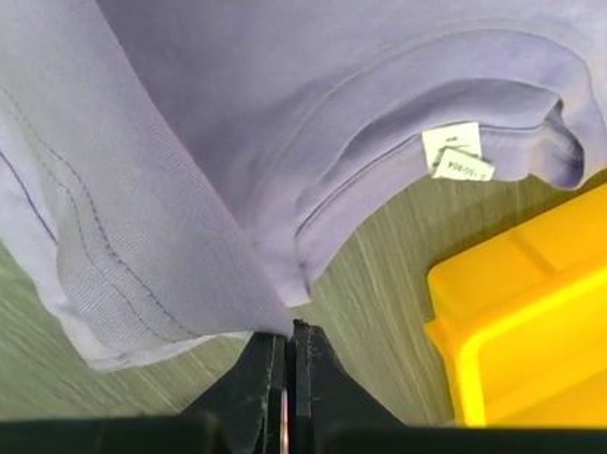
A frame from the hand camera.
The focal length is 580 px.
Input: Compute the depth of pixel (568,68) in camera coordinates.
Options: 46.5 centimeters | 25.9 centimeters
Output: 25.9 centimeters
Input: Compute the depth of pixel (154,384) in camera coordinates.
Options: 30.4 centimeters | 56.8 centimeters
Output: 30.4 centimeters
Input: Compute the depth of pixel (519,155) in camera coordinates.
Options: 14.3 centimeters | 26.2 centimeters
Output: 26.2 centimeters
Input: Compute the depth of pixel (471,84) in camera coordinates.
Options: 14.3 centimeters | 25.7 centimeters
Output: 25.7 centimeters
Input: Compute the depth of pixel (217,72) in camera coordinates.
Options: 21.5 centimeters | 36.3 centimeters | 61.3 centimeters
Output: 21.5 centimeters
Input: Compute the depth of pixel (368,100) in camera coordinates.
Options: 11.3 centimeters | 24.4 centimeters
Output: 24.4 centimeters
